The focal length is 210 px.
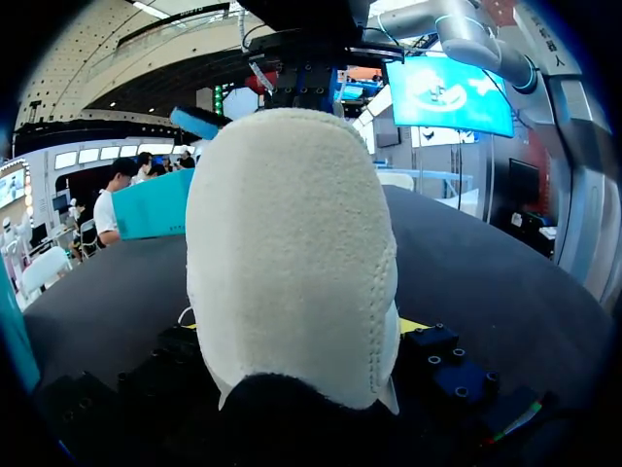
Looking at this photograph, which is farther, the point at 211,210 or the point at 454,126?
the point at 454,126

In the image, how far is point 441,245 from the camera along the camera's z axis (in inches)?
10.04

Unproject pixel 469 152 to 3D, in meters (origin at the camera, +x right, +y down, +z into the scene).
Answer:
(2.470, -1.323, 2.233)

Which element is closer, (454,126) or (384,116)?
(454,126)

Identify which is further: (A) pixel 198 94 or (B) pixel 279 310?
(A) pixel 198 94

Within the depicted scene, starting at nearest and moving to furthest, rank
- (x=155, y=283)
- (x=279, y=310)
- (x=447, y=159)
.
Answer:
(x=279, y=310), (x=155, y=283), (x=447, y=159)

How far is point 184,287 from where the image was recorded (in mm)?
198

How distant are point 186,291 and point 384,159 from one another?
19.561 ft

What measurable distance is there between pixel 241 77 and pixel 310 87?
22.992 feet

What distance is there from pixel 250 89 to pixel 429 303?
5.62 m

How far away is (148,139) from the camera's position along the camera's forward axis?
4.80m

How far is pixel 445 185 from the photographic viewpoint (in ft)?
8.20

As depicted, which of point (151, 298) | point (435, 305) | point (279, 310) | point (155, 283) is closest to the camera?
point (279, 310)

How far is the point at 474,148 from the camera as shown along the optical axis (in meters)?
2.11

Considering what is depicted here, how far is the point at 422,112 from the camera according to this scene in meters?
1.19

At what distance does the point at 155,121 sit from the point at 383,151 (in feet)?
25.25

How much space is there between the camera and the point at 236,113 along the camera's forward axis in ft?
13.58

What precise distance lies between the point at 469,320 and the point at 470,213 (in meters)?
1.93

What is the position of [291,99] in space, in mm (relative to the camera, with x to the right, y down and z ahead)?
(-14, -106, 131)

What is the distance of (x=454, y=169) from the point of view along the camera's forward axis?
2.82 m

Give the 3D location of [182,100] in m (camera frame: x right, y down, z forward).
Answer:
(-4.373, -4.737, 4.874)

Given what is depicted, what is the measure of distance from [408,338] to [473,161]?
343.6 cm

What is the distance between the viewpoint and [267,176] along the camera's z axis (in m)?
0.05
